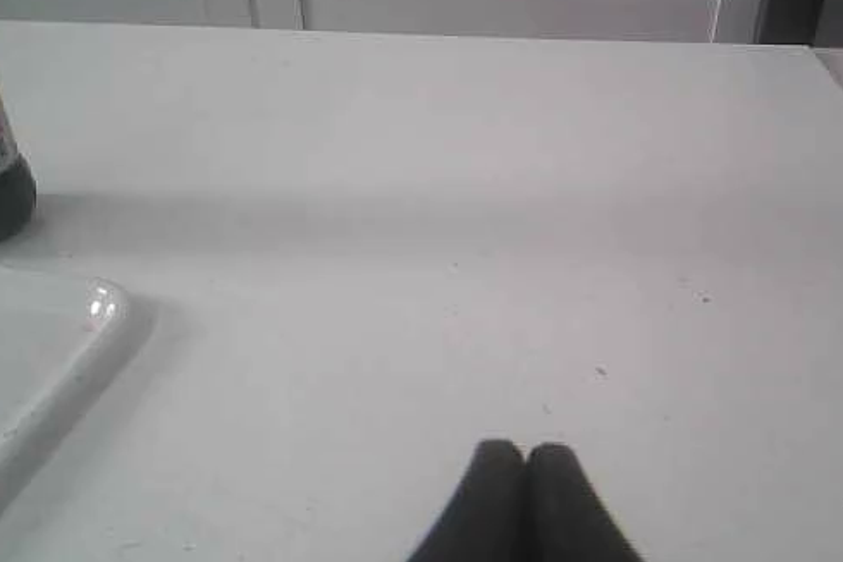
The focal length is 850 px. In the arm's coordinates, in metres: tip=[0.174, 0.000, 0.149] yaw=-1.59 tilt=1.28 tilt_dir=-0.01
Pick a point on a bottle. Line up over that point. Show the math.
Bottle: at (4, 181)
Where the gripper would land: below the picture
Gap right in the picture ≈ -0.256 m
Gap up in the picture ≈ 0.292 m
Picture right, in the arm's axes = (cos(yaw), sin(yaw)) = (cos(-1.59), sin(-1.59)) = (-0.019, -1.000)
Picture up, in the arm's axes = (-sin(yaw), cos(yaw)) = (1.000, -0.019)
Move = gap right × picture right + gap up × picture up = -0.256 × (-0.019, -1.000) + 0.292 × (1.000, -0.019) = (0.297, 0.250) m
Goal = tip + move = (0.174, 0.000) + (0.297, 0.250) = (0.471, 0.250) m
Distance to move = √(0.297² + 0.250²) = 0.388 m
Already lined up (within 0.02 m)? 0.388 ≥ 0.02, so no
